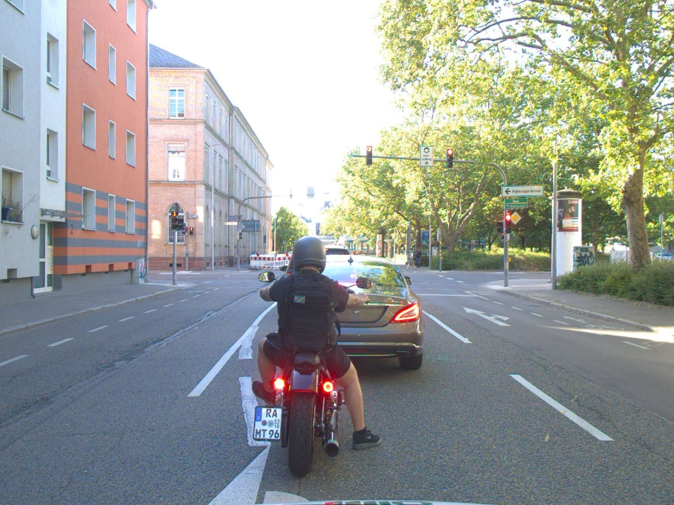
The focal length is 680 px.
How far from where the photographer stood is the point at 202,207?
48184mm

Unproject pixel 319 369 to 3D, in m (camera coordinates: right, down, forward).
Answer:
(-0.12, 0.76, 4.65)

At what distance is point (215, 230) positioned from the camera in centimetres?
5371

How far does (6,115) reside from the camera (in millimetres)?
17708

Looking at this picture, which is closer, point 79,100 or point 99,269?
point 79,100

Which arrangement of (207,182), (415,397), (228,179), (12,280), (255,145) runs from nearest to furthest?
(415,397) → (12,280) → (207,182) → (228,179) → (255,145)

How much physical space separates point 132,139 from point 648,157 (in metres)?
20.5

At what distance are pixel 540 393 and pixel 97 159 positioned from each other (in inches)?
824

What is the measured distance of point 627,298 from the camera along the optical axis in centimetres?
2037

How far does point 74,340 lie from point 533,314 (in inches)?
428

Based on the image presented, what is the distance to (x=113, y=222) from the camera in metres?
26.8

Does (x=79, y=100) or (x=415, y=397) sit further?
(x=79, y=100)

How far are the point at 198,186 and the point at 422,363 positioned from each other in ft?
136

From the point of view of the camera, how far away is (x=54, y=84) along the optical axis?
69.9 ft

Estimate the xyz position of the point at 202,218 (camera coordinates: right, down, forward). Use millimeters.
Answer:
(-9482, -2285, 48169)

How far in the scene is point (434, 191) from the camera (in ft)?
192

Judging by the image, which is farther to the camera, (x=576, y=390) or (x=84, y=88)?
(x=84, y=88)

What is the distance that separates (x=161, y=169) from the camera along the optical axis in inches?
1898

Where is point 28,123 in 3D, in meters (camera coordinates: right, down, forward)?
(-8.61, -3.45, 19.04)

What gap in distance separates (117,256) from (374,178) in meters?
46.4

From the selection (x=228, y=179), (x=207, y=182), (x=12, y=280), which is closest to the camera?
(x=12, y=280)

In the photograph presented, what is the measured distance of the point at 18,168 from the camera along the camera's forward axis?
1835 centimetres

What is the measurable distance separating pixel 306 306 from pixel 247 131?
67.8m
